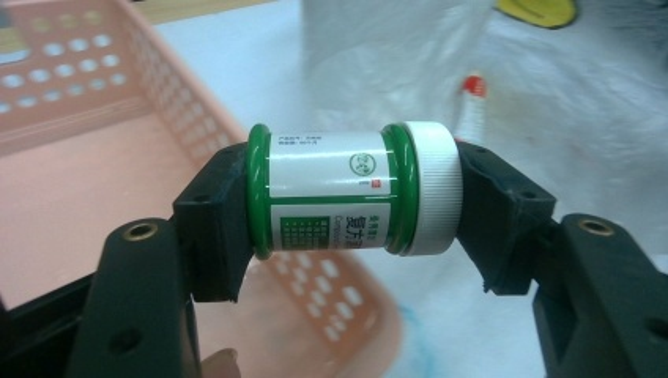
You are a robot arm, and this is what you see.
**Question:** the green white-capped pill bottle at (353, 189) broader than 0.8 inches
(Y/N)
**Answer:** Y

